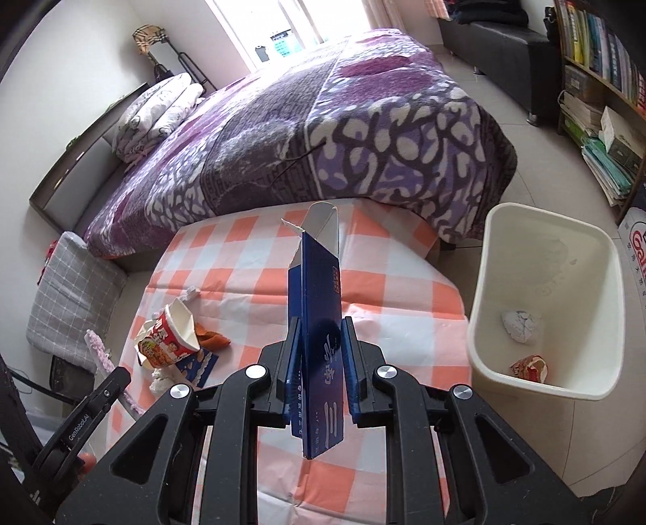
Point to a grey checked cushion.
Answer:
(68, 299)

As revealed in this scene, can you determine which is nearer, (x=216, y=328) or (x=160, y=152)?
(x=216, y=328)

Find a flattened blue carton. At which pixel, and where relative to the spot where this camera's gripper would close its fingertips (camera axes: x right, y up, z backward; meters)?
(318, 323), offset (-0.003, 0.009, 0.018)

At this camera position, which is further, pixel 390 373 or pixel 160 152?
pixel 160 152

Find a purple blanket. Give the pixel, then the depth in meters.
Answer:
[323, 133], 0.350 meters

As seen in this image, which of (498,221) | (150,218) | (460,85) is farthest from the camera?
(460,85)

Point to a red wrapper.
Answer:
(529, 368)

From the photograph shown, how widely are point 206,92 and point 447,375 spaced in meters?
2.941

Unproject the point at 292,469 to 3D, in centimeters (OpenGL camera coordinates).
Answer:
(-3.1, -21.2, -19.0)

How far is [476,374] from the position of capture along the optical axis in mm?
185

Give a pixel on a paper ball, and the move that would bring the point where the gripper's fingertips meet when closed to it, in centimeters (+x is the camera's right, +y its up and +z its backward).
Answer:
[521,325], offset (36.8, -7.8, -21.6)

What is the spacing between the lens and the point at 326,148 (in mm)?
357

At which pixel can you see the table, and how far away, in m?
(403, 291), 0.270 m

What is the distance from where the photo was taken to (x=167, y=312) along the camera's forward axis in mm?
281

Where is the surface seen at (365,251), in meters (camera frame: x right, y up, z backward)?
(0.053, 0.015, -0.308)

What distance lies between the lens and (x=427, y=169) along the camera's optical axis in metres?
0.310

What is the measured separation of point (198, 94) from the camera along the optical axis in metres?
1.397

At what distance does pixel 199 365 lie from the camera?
286 mm

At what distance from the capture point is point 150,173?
0.741 metres

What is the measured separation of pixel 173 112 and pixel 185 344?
1658 mm

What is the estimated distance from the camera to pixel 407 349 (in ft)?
0.725

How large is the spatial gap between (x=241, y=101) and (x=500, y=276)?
0.932 metres

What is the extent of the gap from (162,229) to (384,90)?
0.657 metres
